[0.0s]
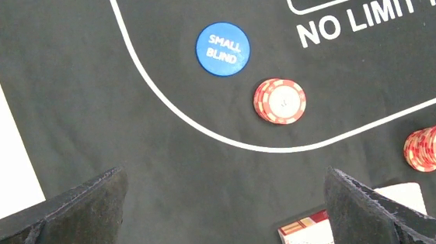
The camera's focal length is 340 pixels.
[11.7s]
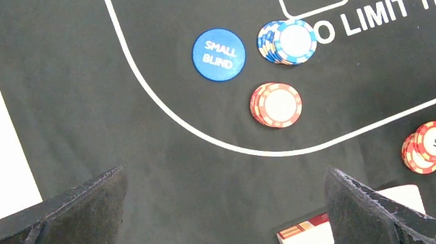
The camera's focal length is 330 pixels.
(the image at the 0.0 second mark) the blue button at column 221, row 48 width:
4.9 cm.
